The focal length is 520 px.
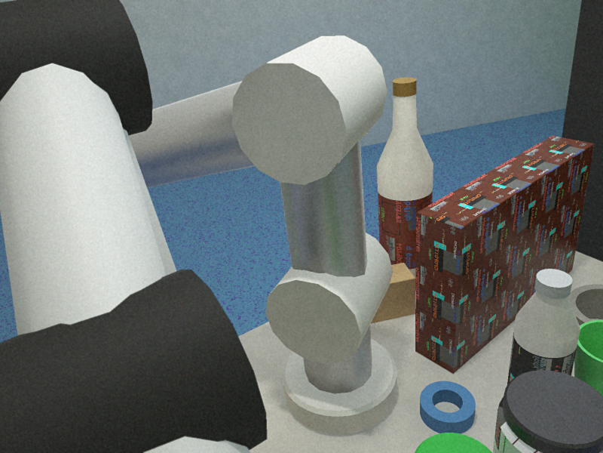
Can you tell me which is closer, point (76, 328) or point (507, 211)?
point (76, 328)

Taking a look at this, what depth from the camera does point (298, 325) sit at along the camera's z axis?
0.51m

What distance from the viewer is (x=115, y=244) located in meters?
0.26

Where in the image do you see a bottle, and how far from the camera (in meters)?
[403, 178], 0.684 meters

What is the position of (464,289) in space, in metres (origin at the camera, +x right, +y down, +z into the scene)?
(0.179, 0.069, 0.571)

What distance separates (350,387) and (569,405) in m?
0.23

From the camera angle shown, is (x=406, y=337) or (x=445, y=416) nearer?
(x=445, y=416)

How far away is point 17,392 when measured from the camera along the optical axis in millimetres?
204

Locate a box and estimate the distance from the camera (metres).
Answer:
[495, 247], 0.588 metres

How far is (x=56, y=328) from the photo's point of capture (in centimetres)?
23.2

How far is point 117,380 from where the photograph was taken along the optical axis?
0.21 meters

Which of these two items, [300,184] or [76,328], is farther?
[300,184]

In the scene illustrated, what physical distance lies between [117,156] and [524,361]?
0.42 meters

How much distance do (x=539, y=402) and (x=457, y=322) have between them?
0.646ft

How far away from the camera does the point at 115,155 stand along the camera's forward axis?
0.992ft

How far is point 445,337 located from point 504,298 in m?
0.10

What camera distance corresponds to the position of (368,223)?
8.851 ft

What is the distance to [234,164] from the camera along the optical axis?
0.49 m

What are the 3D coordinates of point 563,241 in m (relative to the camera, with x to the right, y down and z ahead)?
(0.361, 0.020, 0.716)
